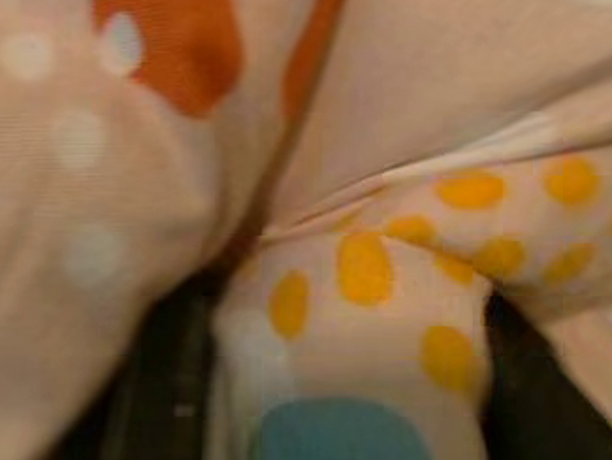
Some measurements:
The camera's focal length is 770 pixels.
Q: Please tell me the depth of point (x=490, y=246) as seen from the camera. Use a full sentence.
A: The camera is separated from point (x=490, y=246) by 0.080 m.
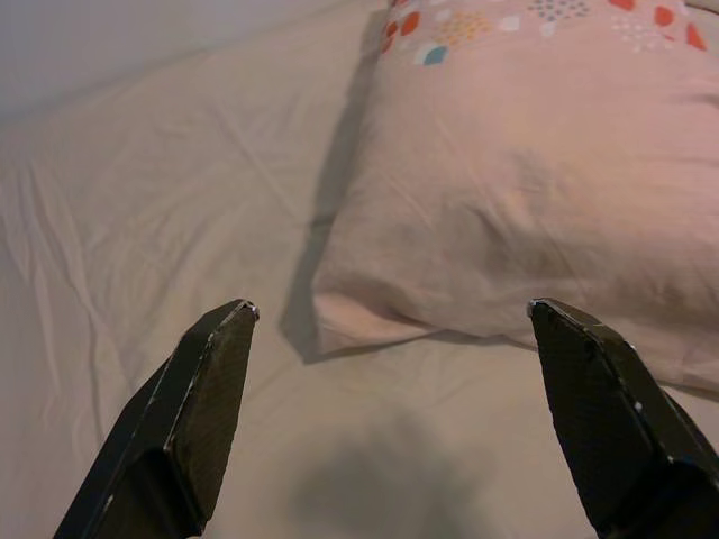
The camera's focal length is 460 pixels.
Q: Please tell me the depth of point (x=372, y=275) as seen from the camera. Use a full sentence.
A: The camera is separated from point (x=372, y=275) by 0.405 m.
